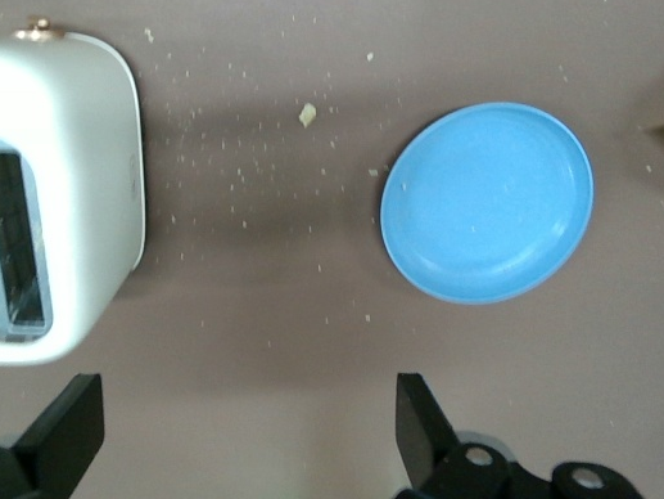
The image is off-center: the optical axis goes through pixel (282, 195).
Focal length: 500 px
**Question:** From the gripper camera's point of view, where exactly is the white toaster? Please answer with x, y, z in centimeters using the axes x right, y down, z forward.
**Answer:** (-17.1, -3.3, 30.5)

